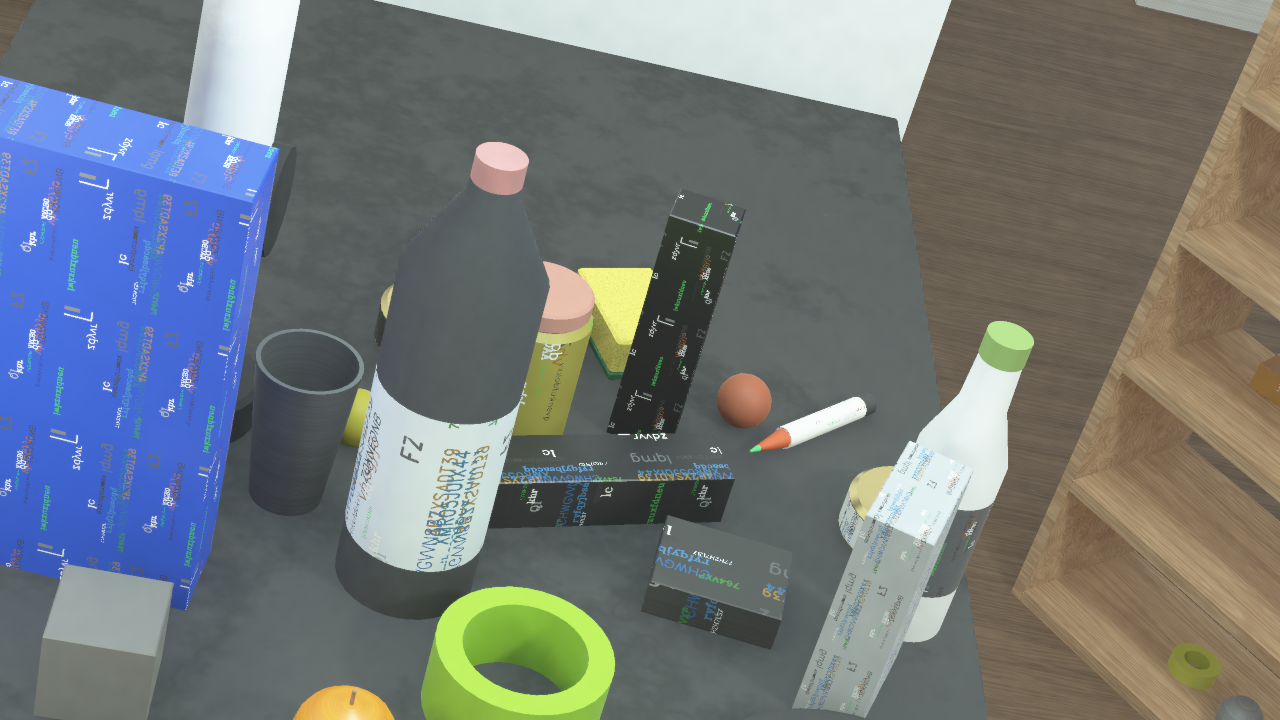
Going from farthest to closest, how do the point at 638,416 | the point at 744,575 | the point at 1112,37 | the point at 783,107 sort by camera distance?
1. the point at 1112,37
2. the point at 783,107
3. the point at 638,416
4. the point at 744,575

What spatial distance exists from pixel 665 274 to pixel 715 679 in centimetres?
28.0

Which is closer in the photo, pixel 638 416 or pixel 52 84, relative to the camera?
pixel 638 416

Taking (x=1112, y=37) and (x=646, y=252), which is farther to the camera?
(x=1112, y=37)

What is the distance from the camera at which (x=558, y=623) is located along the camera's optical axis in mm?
1346

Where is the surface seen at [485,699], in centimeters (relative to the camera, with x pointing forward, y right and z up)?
(127.2, -8.8, -19.3)

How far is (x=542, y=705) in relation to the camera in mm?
1280

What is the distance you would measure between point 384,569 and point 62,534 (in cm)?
19.1

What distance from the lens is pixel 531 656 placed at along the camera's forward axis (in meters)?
1.367

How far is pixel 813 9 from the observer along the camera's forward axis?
203.1 centimetres

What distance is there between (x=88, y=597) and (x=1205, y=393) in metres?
1.573

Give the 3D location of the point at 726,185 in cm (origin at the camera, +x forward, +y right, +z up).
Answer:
(191.4, 7.4, 14.9)

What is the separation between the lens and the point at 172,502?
1295 mm

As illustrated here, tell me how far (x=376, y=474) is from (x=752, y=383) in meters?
0.369

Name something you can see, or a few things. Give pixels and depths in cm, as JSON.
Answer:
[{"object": "block", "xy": [102, 646], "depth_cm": 121.7}]

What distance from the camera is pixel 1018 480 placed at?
2929 mm

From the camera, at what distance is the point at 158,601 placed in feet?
4.116

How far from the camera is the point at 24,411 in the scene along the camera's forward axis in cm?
126.9
